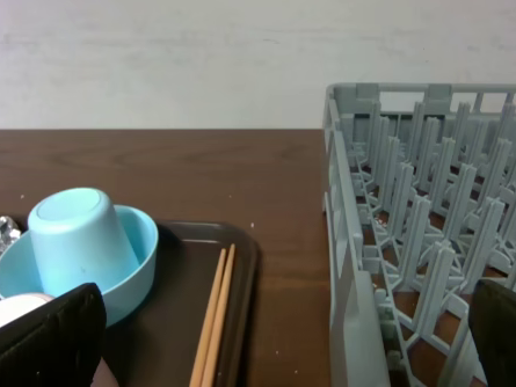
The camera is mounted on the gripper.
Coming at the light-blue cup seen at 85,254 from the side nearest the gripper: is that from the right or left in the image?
right

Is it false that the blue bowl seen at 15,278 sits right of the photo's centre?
yes

